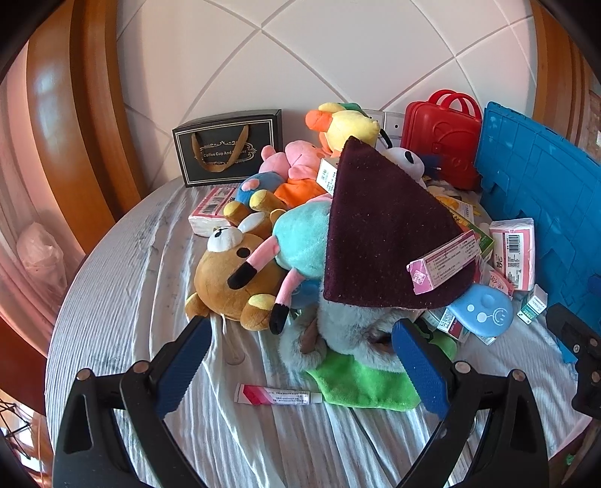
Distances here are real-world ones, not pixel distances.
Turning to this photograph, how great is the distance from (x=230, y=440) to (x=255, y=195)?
0.992 feet

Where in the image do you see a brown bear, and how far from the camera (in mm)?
(229, 278), 227 mm

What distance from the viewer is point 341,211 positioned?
0.527 ft

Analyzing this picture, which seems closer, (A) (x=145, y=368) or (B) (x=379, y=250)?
(A) (x=145, y=368)

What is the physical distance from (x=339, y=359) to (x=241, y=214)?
24.4cm

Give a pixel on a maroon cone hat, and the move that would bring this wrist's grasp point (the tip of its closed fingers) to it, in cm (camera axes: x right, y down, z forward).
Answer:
(386, 233), offset (6.3, -5.0, 2.7)

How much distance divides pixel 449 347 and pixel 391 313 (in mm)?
120

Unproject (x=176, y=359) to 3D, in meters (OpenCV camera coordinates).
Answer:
(-0.048, 0.041, 0.073)

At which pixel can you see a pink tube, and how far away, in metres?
(278, 394), 0.215 metres

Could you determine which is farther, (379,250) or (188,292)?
(188,292)

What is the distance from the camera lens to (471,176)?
502mm

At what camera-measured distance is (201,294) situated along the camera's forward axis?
26.0 cm

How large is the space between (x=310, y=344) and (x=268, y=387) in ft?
0.234

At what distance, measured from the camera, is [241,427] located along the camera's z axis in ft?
0.626

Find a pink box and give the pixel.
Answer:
(444, 261)

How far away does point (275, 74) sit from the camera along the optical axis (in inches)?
19.56

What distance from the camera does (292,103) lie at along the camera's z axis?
55.9 cm

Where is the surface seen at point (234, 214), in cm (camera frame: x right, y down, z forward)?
(-9.8, -6.0, 33.3)

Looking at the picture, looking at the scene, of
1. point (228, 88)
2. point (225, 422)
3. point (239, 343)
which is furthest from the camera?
point (228, 88)

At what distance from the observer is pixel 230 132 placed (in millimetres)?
503

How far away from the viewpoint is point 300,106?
56.5 cm

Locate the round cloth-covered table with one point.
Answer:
(124, 285)
